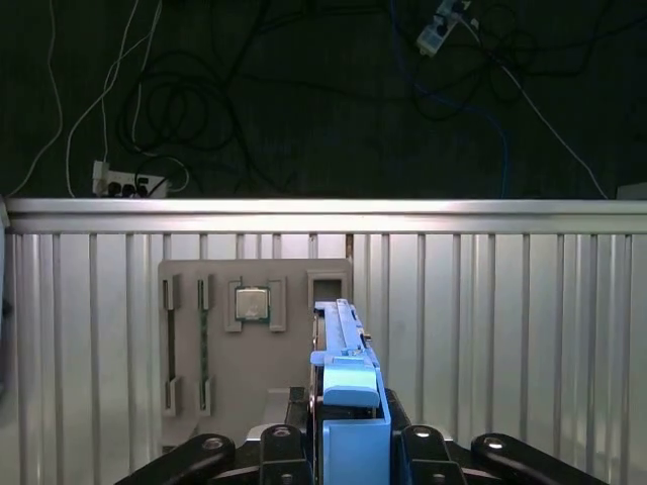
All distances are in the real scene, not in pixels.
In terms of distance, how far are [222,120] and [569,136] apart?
1.104m

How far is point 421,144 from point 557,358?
92.4cm

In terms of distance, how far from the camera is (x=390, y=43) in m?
1.234

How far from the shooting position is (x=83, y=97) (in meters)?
1.230

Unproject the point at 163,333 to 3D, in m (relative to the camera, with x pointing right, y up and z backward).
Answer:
(-0.168, -0.090, -0.417)

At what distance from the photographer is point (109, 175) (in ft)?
3.968

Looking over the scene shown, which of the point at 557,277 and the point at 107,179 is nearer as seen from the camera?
the point at 557,277

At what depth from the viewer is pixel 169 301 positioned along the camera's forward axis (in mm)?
400

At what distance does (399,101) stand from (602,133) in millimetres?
668

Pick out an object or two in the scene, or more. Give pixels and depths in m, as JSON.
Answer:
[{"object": "power strip", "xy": [127, 184], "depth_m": 1.207}, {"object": "disk", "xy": [342, 322], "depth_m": 0.195}, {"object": "processor chip", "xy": [254, 302], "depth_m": 0.414}, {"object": "grey fixture plate", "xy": [254, 374], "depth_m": 0.429}]

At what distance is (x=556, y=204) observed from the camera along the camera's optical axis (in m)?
0.441

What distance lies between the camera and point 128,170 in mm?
1231

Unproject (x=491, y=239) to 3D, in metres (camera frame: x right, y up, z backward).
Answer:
(0.187, 0.009, -0.443)

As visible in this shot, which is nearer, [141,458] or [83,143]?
[141,458]

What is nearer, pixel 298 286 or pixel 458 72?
pixel 298 286

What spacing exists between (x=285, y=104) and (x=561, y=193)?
3.036 feet

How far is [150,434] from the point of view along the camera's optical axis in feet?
1.423

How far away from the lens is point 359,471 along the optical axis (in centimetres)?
12.0
